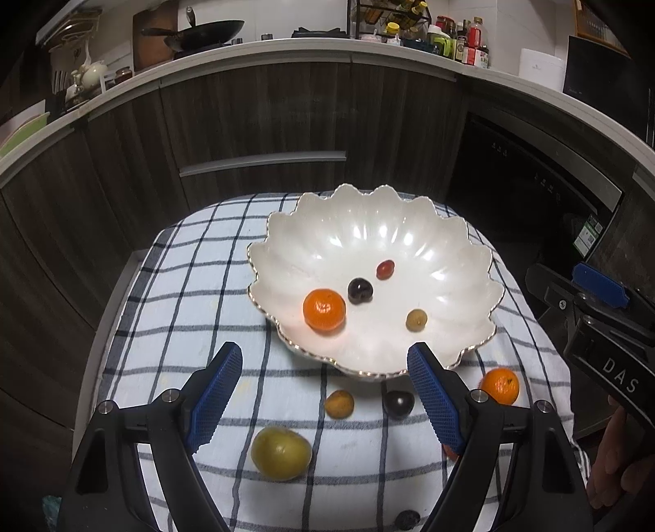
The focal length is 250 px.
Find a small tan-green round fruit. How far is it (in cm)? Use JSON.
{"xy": [281, 453], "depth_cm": 14.7}
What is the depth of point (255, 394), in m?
0.22
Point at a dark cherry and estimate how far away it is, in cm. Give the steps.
Pixel: (360, 290)
Endpoints: (348, 292), (372, 287)
Size in pixels = √((372 − 348)² + (292 − 287)²) = 25 px
True size ≈ 2.8 cm
Depth = focal length × true size ÷ size in pixels = 250 × 2.8 ÷ 25 = 28.0 cm
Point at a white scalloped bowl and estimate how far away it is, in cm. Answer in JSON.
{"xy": [333, 241], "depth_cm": 34.8}
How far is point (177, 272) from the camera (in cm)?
31.6
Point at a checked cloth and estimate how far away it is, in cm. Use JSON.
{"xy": [373, 466], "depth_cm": 17.3}
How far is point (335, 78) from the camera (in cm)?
56.1
